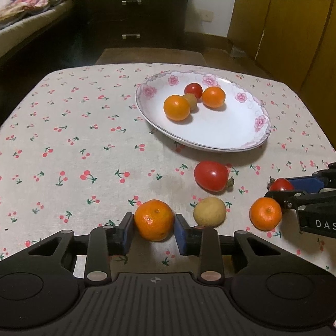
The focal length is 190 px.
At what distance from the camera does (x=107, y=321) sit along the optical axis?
0.124 feet

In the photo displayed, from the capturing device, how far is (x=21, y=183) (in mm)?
174

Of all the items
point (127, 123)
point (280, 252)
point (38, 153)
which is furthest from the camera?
point (127, 123)

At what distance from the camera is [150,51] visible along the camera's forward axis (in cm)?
46.4

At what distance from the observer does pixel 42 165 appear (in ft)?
0.632

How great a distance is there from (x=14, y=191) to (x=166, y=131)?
0.184 metres

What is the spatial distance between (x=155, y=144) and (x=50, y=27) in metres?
0.643

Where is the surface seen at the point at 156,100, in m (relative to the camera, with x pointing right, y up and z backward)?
(-0.016, 0.099, -0.270)

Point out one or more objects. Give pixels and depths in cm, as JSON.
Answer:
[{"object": "pale longan", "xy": [209, 211], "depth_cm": 16.6}, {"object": "mandarin", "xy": [154, 220], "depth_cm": 14.1}]

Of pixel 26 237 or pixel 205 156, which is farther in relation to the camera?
pixel 205 156

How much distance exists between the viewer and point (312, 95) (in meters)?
0.632

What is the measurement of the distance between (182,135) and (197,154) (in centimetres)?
3.0

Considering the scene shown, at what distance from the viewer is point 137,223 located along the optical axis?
0.144m

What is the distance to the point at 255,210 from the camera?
0.588 ft

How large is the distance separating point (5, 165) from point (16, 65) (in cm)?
31.1

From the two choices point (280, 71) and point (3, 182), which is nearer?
point (3, 182)

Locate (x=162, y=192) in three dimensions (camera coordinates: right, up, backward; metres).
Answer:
(-0.006, -0.024, -0.195)

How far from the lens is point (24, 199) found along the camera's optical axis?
0.164m
